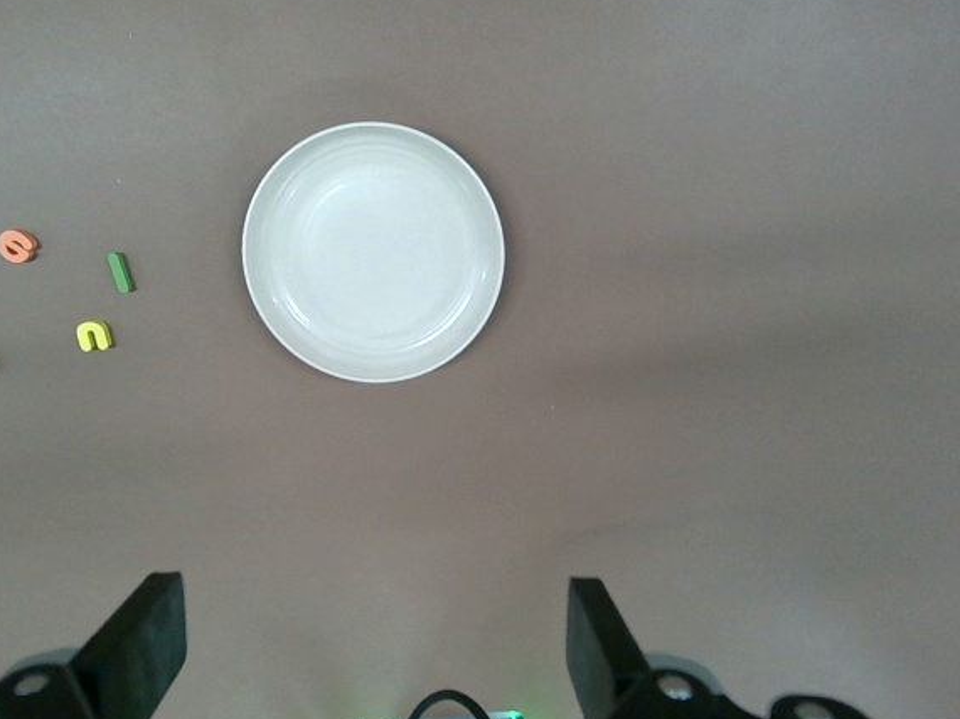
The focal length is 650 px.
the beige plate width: 201 mm.
